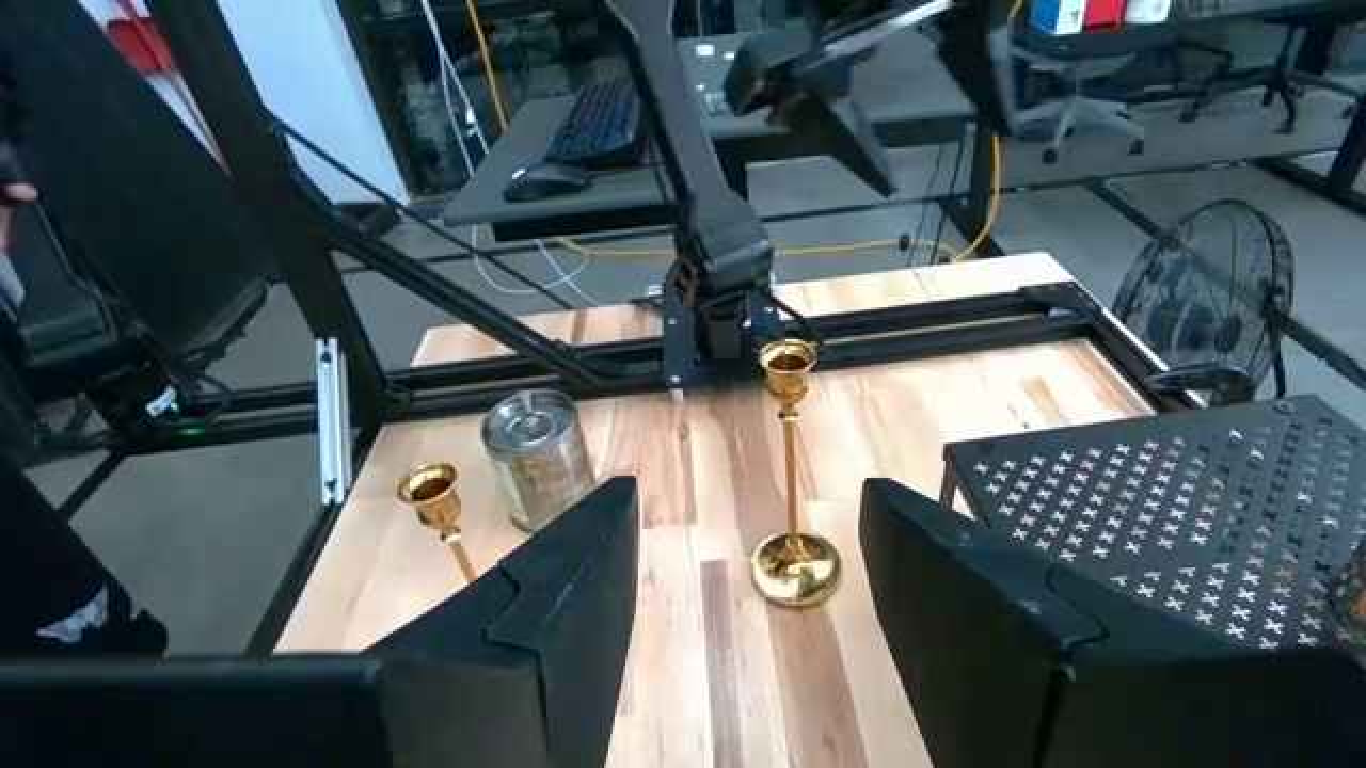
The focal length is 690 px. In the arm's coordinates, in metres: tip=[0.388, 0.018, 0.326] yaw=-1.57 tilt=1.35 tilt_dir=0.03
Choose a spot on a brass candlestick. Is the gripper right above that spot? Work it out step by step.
Brass candlestick: pixel (790, 481)
Where the gripper would land: below the image
Gap right in the image ≈ 0.020 m
Gap up in the image ≈ 0.268 m
Image right, in the arm's axes = (cos(yaw), sin(yaw)) = (cos(-1.57), sin(-1.57)) = (0.001, -1.000)
Image up, in the arm's axes = (-sin(yaw), cos(yaw)) = (1.000, 0.001)
Move = gap right × image right + gap up × image up = 0.020 × (0.001, -1.000) + 0.268 × (1.000, 0.001) = (0.268, -0.020) m
Goal = tip + move = (0.388, 0.018) + (0.268, -0.020) = (0.656, -0.002) m
Length of the move = √(0.268² + (-0.020)²) = 0.269 m
Lined up (within 0.02 m)? 0.269 ≥ 0.02, so no
